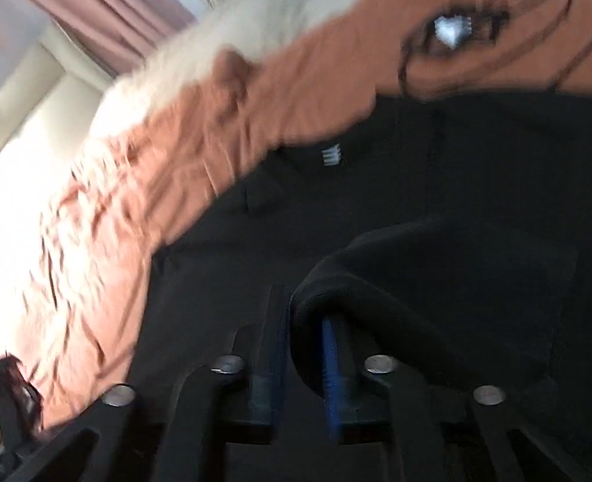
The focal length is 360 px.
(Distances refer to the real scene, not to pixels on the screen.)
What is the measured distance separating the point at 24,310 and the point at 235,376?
1.08m

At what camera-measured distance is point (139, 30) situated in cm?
131.8

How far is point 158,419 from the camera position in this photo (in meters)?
0.07

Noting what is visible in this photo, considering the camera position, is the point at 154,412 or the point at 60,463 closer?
the point at 60,463

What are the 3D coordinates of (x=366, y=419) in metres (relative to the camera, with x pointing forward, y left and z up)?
(0.068, -0.014, -0.037)

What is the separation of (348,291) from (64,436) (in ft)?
0.27

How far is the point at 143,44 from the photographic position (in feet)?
4.51

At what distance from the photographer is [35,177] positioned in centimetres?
127.7

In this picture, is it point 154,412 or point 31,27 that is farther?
point 31,27

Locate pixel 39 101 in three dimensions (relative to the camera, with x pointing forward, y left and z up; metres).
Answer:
(1.347, 1.269, 0.638)

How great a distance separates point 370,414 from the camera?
69 millimetres

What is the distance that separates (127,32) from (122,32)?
0.092 ft

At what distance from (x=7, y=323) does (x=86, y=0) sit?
1.32m

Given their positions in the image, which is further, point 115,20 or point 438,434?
point 115,20

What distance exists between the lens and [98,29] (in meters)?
1.25

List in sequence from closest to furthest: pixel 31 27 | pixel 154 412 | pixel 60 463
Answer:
pixel 60 463 < pixel 154 412 < pixel 31 27

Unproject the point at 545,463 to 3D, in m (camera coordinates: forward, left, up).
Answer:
(0.047, -0.047, -0.044)

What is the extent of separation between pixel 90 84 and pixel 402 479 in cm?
198.9

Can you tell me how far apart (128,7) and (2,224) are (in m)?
1.07

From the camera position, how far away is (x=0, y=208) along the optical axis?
109.8cm

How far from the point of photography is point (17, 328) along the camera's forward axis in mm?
783

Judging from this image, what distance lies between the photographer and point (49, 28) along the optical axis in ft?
3.90

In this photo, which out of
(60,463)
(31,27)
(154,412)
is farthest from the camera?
(31,27)
